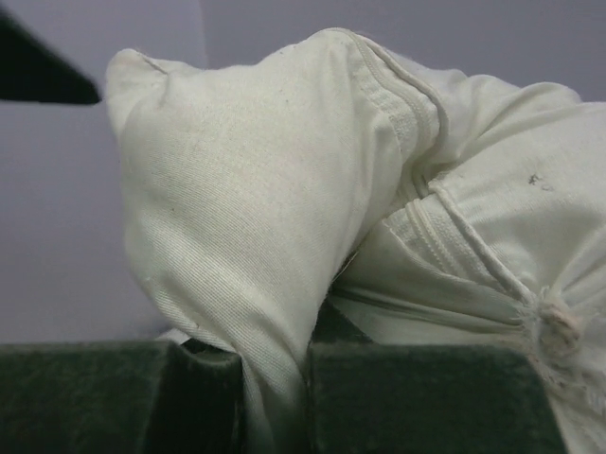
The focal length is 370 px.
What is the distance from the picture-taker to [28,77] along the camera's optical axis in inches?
7.81

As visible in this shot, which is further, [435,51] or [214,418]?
[435,51]

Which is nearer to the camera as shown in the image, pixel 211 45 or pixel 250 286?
pixel 250 286

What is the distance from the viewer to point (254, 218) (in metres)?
0.08

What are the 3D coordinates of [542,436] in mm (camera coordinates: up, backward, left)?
(-17, -30, -19)

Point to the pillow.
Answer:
[247, 189]

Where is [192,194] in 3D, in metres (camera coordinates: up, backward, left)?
(0.008, -0.083, 0.025)

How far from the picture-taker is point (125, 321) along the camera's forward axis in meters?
0.77

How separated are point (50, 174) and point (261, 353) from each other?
684mm

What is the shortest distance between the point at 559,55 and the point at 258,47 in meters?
0.47

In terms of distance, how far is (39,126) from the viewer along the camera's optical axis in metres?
0.58

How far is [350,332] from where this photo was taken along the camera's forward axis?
83 mm

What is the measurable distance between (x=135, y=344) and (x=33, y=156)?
0.70 meters

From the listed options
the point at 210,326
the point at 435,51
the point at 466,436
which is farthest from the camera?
the point at 435,51

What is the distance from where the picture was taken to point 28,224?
1.972 ft

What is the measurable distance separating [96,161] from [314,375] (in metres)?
0.73

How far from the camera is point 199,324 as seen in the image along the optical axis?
2.96 inches

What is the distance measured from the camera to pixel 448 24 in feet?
1.58
